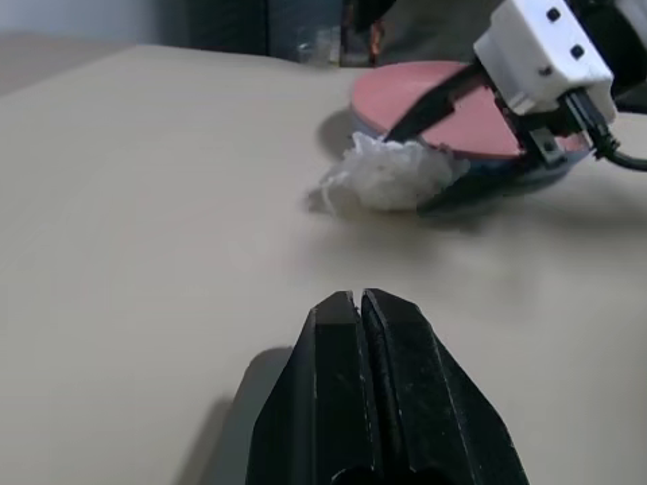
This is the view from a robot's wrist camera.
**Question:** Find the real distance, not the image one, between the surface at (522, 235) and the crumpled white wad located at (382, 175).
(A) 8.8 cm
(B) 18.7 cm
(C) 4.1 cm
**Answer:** (A) 8.8 cm

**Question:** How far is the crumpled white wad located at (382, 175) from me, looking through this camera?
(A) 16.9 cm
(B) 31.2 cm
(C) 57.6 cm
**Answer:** (B) 31.2 cm

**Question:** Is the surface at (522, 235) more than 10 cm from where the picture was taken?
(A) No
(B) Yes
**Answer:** (B) Yes

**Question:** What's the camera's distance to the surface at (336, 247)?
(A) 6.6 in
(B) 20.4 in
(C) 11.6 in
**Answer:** (C) 11.6 in

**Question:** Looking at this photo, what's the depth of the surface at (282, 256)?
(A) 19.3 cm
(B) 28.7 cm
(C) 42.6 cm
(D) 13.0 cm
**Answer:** (B) 28.7 cm

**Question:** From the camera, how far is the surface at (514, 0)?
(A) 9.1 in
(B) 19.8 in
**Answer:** (A) 9.1 in

